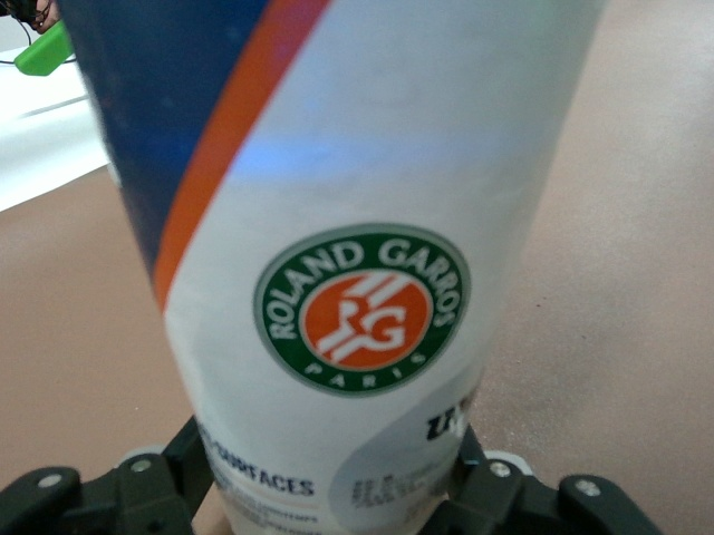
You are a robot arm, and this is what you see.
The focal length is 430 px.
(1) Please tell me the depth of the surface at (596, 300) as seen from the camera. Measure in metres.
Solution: approximately 0.239 metres
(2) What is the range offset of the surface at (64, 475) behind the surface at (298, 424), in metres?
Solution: approximately 0.027 metres
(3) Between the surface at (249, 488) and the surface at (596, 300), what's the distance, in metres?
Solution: approximately 0.214 metres
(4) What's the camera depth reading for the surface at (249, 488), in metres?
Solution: approximately 0.096 metres
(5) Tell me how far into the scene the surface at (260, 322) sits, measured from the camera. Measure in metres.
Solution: approximately 0.065 metres
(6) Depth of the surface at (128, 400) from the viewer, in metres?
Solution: approximately 0.209 metres
